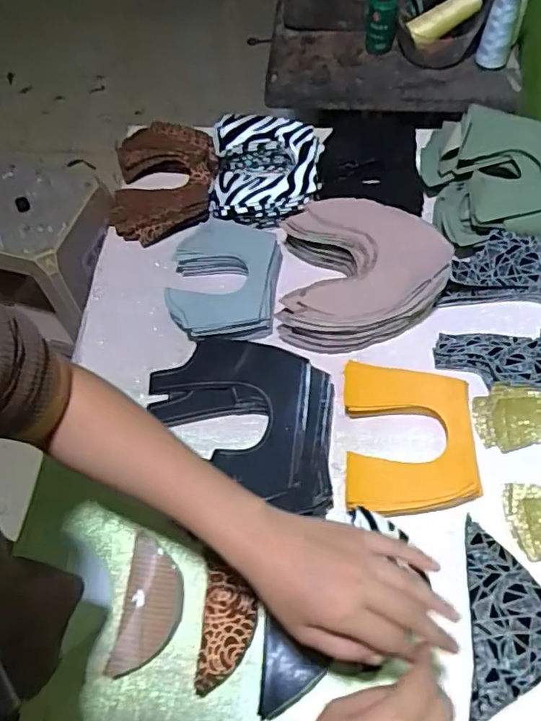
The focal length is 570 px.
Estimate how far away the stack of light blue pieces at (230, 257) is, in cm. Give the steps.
Endpoints: (222, 220), (222, 337)
Physical size ≈ 14.0 cm
Apparent size = 337 - 220 = 117 px
Distance from the camera = focal length · physical size / apparent size = 570 · 14.0 / 117 = 68.2 cm
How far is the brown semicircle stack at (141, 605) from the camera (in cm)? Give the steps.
Endpoints: (150, 533), (115, 679)
Physical size ≈ 13.7 cm
Apparent size = √((150 - 115)² + (679 - 533)²) = 150 px
Distance from the camera = focal length · physical size / apparent size = 570 · 13.7 / 150 = 52.1 cm
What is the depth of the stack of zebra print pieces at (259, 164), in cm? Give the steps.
Endpoints: (214, 149), (323, 149)
Physical size ≈ 14.3 cm
Apparent size = 323 - 214 = 109 px
Distance from the camera = focal length · physical size / apparent size = 570 · 14.3 / 109 = 74.8 cm
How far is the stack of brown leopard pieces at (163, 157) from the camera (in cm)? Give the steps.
Endpoints: (152, 122), (152, 245)
Physical size ≈ 16.5 cm
Apparent size = 245 - 122 = 123 px
Distance from the camera = focal length · physical size / apparent size = 570 · 16.5 / 123 = 76.5 cm
